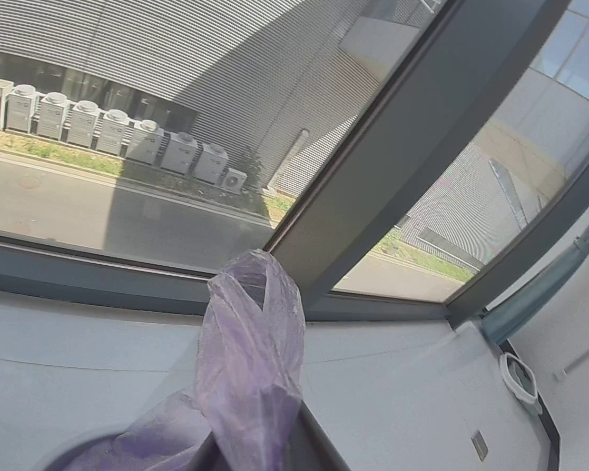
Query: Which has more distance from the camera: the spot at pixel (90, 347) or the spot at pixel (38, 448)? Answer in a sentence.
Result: Ranking the spot at pixel (38, 448) and the spot at pixel (90, 347) by depth, the farther comes out as the spot at pixel (90, 347).
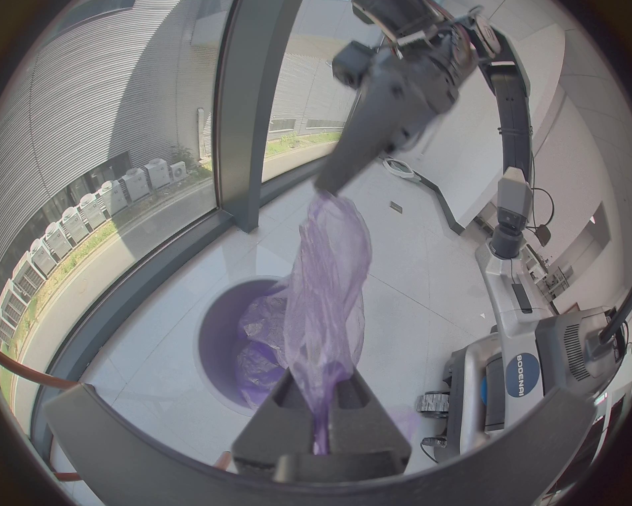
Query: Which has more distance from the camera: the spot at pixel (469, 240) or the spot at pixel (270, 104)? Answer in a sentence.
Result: Ranking the spot at pixel (270, 104) and the spot at pixel (469, 240) by depth, the farther comes out as the spot at pixel (469, 240).
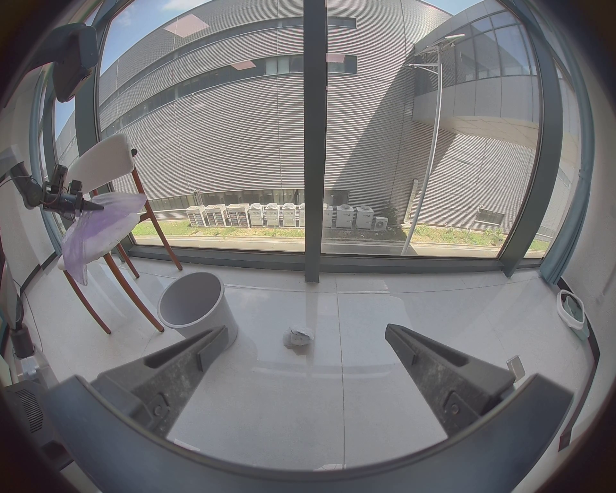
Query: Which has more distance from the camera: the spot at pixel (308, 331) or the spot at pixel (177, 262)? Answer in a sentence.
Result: Ranking the spot at pixel (177, 262) and the spot at pixel (308, 331) by depth, the farther comes out as the spot at pixel (177, 262).
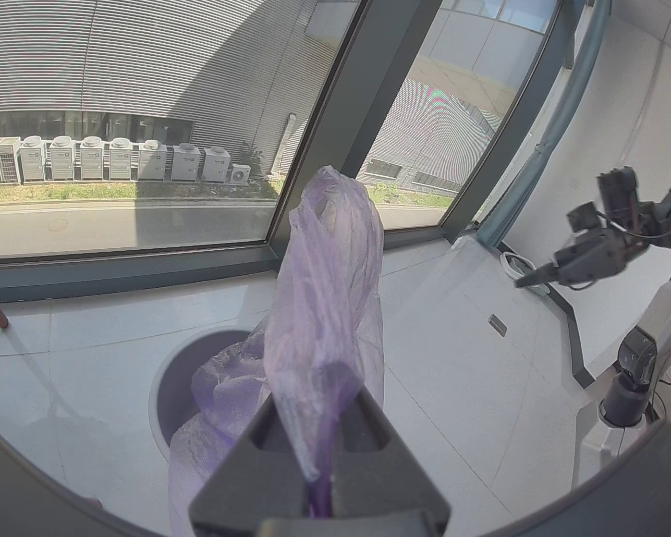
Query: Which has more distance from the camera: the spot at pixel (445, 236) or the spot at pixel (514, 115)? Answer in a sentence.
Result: Ranking the spot at pixel (514, 115) and the spot at pixel (445, 236) by depth, the farther comes out as the spot at pixel (445, 236).
